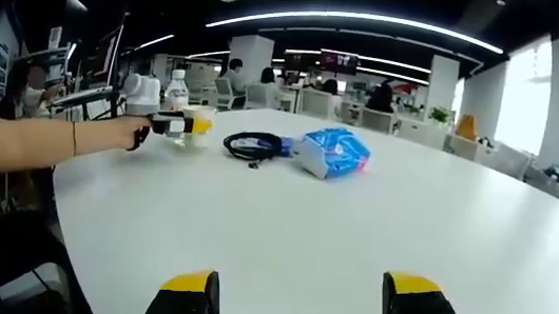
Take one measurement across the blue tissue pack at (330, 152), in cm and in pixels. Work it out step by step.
True span: about 10.0 cm
Edges: (323, 128), (337, 176)
Span in the image = sqrt((337 - 323)^2 + (176 - 128)^2) = 50 px
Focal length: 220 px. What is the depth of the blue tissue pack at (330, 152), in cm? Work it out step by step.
Distance = focal length * true span / span in the image = 220 * 10.0 / 50 = 44.0 cm
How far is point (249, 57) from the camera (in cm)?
480.8
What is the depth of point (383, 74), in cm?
484.2
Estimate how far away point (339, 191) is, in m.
0.369
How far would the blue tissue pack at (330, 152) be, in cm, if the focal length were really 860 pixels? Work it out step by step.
Distance = focal length * true span / span in the image = 860 * 10.0 / 50 = 172.0 cm
